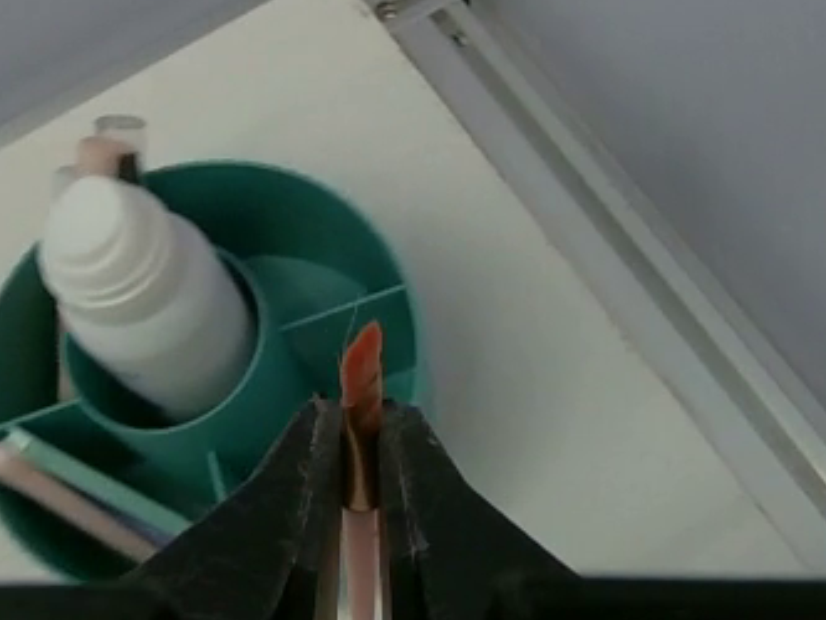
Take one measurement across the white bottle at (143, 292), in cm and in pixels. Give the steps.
Real size ~ 4.3 cm
Endpoints: (92, 353), (197, 231)
Size in the image = sqrt((197 - 92)**2 + (353 - 231)**2) = 161 px
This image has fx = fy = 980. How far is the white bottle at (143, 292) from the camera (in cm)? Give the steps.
Depth = focal length * real size / size in the image = 980 * 4.3 / 161 = 26.2 cm
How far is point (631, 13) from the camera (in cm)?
39.5
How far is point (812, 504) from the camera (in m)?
0.362
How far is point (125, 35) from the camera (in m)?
0.495
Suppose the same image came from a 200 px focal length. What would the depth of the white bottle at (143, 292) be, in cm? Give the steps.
Depth = focal length * real size / size in the image = 200 * 4.3 / 161 = 5.3 cm
